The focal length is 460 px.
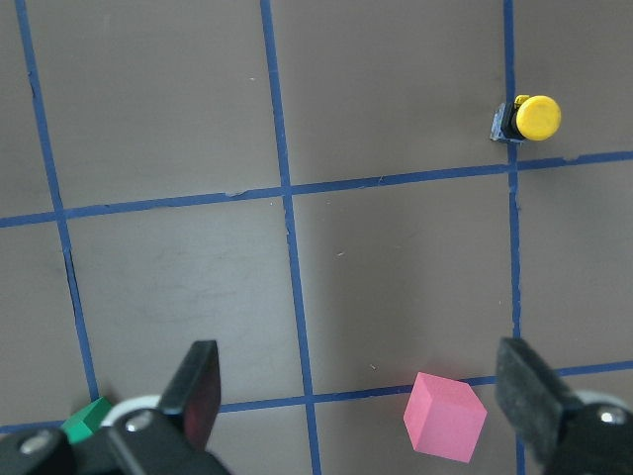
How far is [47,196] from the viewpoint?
0.477 meters

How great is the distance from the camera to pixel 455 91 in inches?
18.46

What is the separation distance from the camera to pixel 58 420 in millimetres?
519

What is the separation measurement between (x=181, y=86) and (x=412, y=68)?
9.15 inches

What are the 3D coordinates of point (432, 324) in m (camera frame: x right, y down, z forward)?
(0.119, 0.097, 0.509)

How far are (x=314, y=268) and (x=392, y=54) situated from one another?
232mm

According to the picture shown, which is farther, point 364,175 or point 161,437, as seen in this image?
point 364,175

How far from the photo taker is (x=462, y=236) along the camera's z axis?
49.4 centimetres

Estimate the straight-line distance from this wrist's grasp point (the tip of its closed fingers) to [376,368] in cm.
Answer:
37.7

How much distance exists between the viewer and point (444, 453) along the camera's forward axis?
18.21 inches

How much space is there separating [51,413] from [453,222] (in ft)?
1.618

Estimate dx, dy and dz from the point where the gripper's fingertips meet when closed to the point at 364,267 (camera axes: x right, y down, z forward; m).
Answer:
(0.031, -0.004, 0.338)

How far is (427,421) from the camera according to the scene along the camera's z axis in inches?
18.02

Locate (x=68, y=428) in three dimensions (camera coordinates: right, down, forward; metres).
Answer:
(-0.262, 0.198, 0.471)

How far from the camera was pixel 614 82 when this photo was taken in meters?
0.471

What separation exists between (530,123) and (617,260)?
0.213m

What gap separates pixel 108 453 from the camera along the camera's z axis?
9.2 cm

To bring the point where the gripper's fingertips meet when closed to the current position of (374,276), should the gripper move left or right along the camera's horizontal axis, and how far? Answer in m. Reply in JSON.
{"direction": "right", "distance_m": 0.042}

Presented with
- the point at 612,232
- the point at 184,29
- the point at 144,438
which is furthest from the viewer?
the point at 612,232

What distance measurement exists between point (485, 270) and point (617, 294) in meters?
0.152

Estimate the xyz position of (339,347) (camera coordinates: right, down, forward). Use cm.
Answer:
(1.7, 12.4, 51.2)

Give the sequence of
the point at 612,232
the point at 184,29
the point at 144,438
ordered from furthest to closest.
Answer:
the point at 612,232
the point at 184,29
the point at 144,438

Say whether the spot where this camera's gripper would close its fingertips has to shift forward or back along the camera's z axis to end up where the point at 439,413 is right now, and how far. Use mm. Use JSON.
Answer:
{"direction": "forward", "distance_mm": 298}

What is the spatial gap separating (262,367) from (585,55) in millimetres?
470

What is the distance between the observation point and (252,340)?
50.8cm

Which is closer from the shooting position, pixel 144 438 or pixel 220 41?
pixel 144 438

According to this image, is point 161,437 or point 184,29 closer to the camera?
point 161,437
